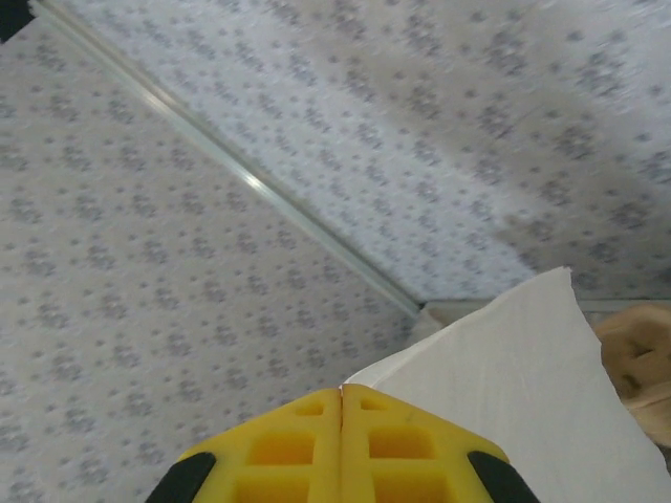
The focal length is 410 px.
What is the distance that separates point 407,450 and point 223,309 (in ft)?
2.489

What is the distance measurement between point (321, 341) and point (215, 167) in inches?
16.73

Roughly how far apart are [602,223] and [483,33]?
0.971ft

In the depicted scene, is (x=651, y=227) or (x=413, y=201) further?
(x=413, y=201)

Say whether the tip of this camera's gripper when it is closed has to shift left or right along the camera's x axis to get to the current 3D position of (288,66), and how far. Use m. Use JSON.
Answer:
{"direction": "left", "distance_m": 0.066}

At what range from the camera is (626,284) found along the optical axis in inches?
23.58

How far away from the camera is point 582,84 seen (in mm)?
388

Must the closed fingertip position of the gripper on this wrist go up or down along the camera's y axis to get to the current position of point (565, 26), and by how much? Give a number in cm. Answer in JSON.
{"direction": "up", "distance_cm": 23.3}

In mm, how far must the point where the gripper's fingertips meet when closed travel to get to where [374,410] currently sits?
16

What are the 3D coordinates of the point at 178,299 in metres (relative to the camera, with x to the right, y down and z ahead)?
(-0.291, 0.087, 0.752)

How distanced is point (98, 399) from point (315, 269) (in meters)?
0.465

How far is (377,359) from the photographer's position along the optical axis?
0.961m

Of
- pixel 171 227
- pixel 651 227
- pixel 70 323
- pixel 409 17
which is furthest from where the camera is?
pixel 171 227

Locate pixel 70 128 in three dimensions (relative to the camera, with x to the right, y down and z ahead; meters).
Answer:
(-0.453, -0.211, 0.690)

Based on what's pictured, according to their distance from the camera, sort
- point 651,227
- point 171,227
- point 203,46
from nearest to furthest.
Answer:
point 651,227 → point 203,46 → point 171,227

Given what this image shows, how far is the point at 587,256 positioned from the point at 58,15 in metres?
0.921

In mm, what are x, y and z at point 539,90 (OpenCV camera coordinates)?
(206, -165, 414)

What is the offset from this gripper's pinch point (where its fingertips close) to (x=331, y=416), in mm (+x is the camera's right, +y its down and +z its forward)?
(-2, -5, -18)

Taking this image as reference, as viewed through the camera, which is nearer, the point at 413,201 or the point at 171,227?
the point at 413,201

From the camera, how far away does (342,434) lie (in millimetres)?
69

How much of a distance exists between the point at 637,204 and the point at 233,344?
26.76 inches

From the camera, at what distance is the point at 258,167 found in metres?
0.825

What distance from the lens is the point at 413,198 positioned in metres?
0.675

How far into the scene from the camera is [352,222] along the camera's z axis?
0.841 meters

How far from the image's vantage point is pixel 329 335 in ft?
2.965

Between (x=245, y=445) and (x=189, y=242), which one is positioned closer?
(x=245, y=445)

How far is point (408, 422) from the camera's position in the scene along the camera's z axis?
7.2cm
